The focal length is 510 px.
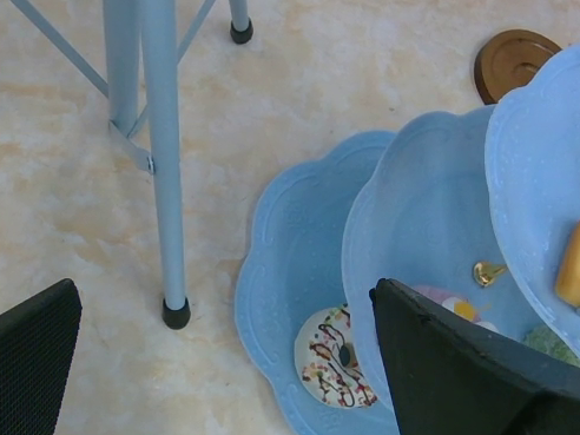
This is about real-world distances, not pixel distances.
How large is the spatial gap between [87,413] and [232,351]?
4.19 inches

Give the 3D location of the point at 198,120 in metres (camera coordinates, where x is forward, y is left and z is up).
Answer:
(0.408, 0.075, 0.078)

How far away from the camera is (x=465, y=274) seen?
0.31 m

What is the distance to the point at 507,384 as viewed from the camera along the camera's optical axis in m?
0.08

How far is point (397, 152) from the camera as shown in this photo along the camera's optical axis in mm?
294

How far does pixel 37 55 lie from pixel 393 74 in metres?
0.31

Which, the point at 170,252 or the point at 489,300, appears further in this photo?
the point at 489,300

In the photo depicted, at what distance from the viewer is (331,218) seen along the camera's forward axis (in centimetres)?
40.6

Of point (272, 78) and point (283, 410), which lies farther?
point (272, 78)

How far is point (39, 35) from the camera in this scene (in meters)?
0.39

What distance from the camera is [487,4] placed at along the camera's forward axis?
0.54 meters

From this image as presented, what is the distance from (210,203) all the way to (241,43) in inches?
5.85

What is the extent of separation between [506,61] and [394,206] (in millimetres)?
292

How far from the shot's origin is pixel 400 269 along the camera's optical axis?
0.30 m

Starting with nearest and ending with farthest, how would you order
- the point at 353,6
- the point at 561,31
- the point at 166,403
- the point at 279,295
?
the point at 166,403, the point at 279,295, the point at 353,6, the point at 561,31

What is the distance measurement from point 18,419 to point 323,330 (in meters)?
0.27

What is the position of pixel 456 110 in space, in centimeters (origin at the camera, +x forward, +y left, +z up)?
(48.5, -14.9, 9.7)

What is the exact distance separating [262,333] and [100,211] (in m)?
0.15

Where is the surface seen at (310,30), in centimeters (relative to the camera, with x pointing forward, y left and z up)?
(46.7, -1.7, 16.9)

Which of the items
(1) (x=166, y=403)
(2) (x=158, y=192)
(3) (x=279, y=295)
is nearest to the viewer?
(2) (x=158, y=192)

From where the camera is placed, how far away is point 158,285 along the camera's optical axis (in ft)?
1.18

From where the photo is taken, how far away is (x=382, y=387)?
10.63 inches

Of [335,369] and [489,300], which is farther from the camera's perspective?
[335,369]
